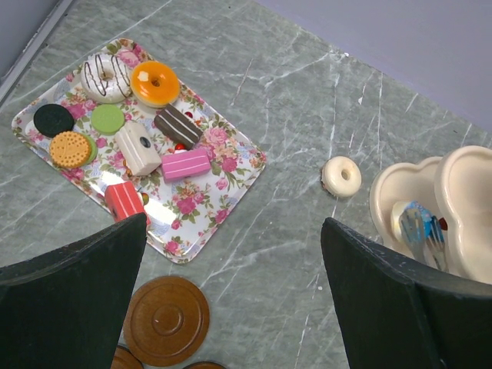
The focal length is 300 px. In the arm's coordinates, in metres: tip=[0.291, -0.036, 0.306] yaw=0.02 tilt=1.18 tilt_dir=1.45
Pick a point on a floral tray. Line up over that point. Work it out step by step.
Floral tray: at (231, 164)
Where the gripper would land: (174, 252)
Offset right in the picture ≈ 0.078 m
Offset up in the picture ≈ 0.135 m
Picture right, in the arm's axes = (cos(yaw), sin(yaw)) = (cos(0.02), sin(0.02)) = (1.000, 0.020)
Picture up, in the arm's axes = (-sin(yaw), cos(yaw)) = (-0.020, 1.000)
Move = offset right × picture right + offset up × picture up = 0.078 × (1.000, 0.020) + 0.135 × (-0.020, 1.000) = (0.075, 0.137) m
Target = tip + move = (0.291, -0.036) + (0.075, 0.137) = (0.366, 0.101) m
Distance to move = √(0.075² + 0.137²) = 0.156 m
Lined up before moving (within 0.02 m)? 0.156 ≥ 0.02, so no
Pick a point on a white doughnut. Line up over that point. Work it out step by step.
White doughnut: at (342, 175)
Where the gripper would land: (174, 252)
Offset right in the picture ≈ 0.264 m
Offset up in the picture ≈ 0.132 m
Picture right, in the arm's axes = (cos(yaw), sin(yaw)) = (cos(0.02), sin(0.02)) = (1.000, 0.020)
Picture up, in the arm's axes = (-sin(yaw), cos(yaw)) = (-0.020, 1.000)
Move = offset right × picture right + offset up × picture up = 0.264 × (1.000, 0.020) + 0.132 × (-0.020, 1.000) = (0.261, 0.137) m
Target = tip + move = (0.291, -0.036) + (0.261, 0.137) = (0.552, 0.101) m
Distance to move = √(0.261² + 0.137²) = 0.295 m
Lined up before moving (within 0.02 m)? 0.295 ≥ 0.02, so no
